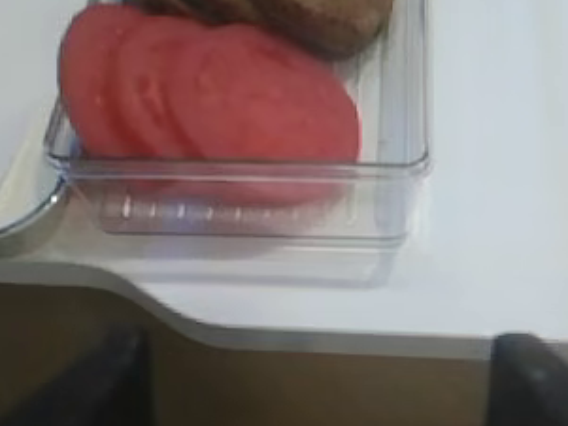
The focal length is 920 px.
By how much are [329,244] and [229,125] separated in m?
0.059

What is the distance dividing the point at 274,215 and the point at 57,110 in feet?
0.285

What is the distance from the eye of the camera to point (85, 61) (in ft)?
1.105

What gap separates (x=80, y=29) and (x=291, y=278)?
12.0cm

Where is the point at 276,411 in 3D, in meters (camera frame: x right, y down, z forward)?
(-0.010, 0.280, 1.298)

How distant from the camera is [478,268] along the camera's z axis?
0.338 metres

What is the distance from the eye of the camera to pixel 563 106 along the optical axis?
381 millimetres

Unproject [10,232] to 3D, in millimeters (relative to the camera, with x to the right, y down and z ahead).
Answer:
(-97, 7, 333)

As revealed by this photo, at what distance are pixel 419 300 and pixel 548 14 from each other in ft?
0.536

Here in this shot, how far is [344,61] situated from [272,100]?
2.23 inches

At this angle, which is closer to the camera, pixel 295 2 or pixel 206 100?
pixel 206 100

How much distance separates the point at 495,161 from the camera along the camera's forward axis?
1.204 feet

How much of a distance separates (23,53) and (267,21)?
0.118m

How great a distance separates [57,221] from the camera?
35.4 centimetres

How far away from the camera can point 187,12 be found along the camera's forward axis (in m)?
0.373

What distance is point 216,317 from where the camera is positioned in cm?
33.4

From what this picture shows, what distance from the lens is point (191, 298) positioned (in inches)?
13.38

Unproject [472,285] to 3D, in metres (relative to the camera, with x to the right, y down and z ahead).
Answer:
(0.069, 0.027, 0.334)

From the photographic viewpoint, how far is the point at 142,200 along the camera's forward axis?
343 mm
